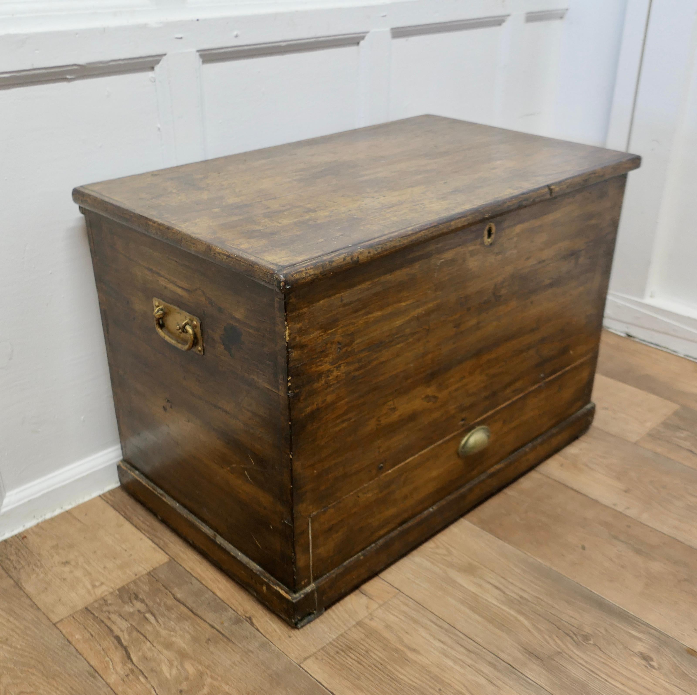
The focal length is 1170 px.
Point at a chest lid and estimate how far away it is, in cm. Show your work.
Pixel: (348, 195)
Endpoints: (85, 208), (637, 157)
Span in pixels = sqrt((637 - 85)^2 + (208 - 157)^2) = 554 px
Actual span: about 97.2 cm
Depth = focal length * actual span / span in pixels = 1170 * 97.2 / 554 = 205.3 cm
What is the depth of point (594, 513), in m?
2.30
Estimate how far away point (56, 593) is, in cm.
209.2
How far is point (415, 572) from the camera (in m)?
2.14
